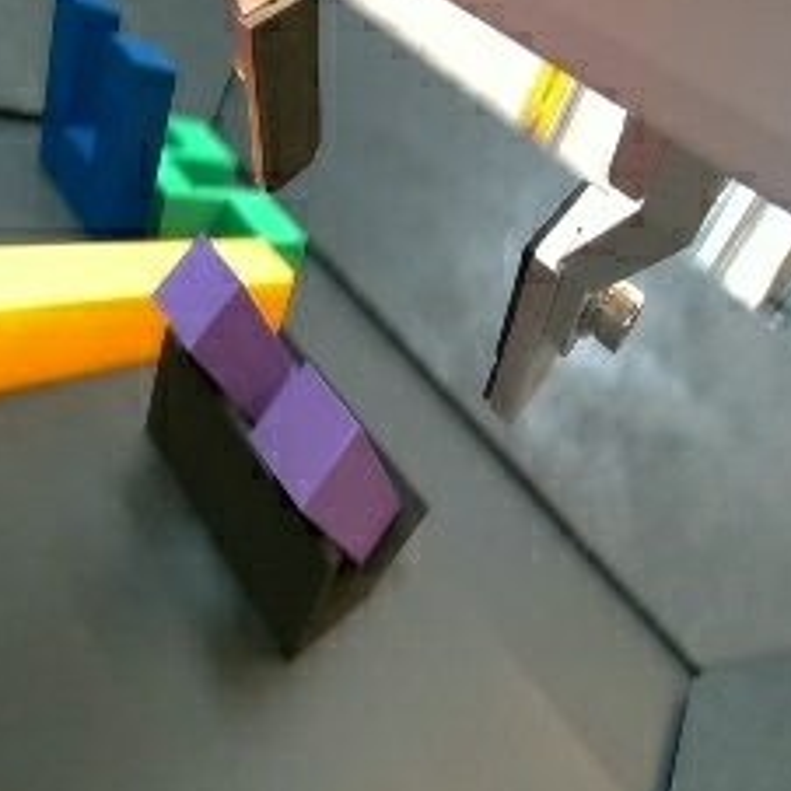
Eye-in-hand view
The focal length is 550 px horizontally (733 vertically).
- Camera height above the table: 194 millimeters
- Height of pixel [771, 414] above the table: 110 millimeters
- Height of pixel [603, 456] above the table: 41 millimeters
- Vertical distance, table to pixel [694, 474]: 65 millimeters
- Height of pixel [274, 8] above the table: 175 millimeters
